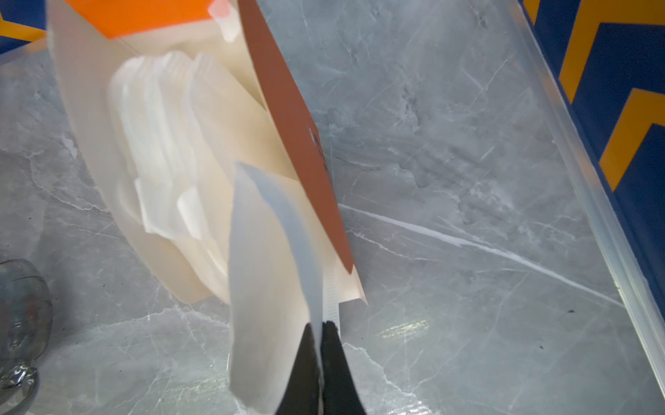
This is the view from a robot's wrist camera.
Query: Would you say pixel (x=521, y=114) is behind pixel (x=59, y=72), depth-wise, from the camera's view?
A) No
B) Yes
Result: B
Query: How far would I have to move to get from pixel (x=521, y=114) to pixel (x=84, y=388) in a straight line?
A) 38.9 cm
B) 63.4 cm
Result: A
Query: Is pixel (x=553, y=291) located more distant from the camera compared to pixel (x=85, y=174)?
A) No
B) Yes
Result: A
Query: distance from camera to pixel (x=84, y=388)?
A) 17.9 cm
B) 27.7 cm
Result: A
Query: Report the point-to-point distance between pixel (x=553, y=291) and pixel (x=59, y=72).
A) 49.0 cm
B) 26.9 cm
Result: B
